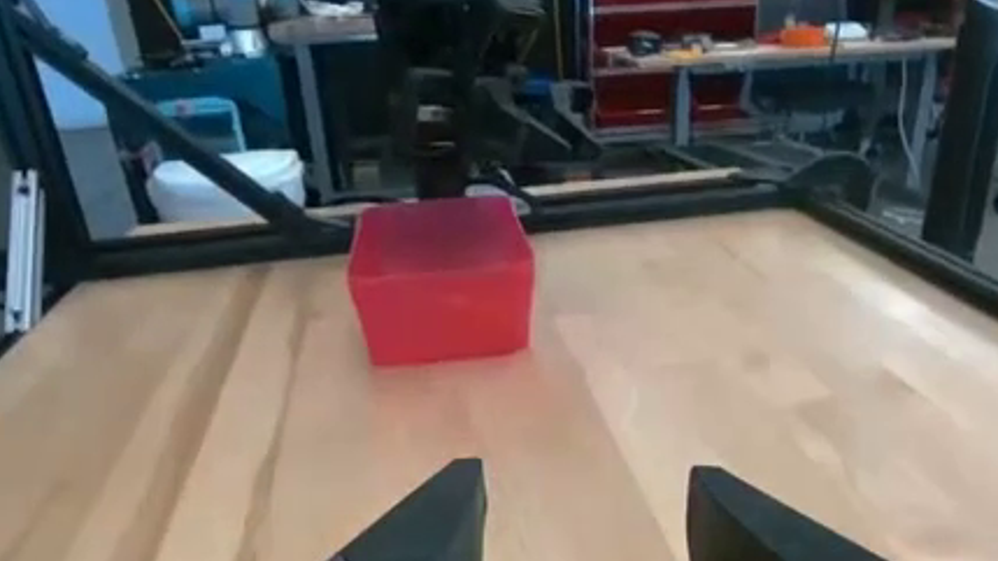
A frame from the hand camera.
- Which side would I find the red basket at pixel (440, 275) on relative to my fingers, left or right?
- left
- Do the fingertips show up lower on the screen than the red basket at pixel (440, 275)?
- yes
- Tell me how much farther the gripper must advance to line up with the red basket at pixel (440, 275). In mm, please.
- 381 mm
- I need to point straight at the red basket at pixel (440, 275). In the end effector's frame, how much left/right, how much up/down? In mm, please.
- left: 64 mm, down: 64 mm
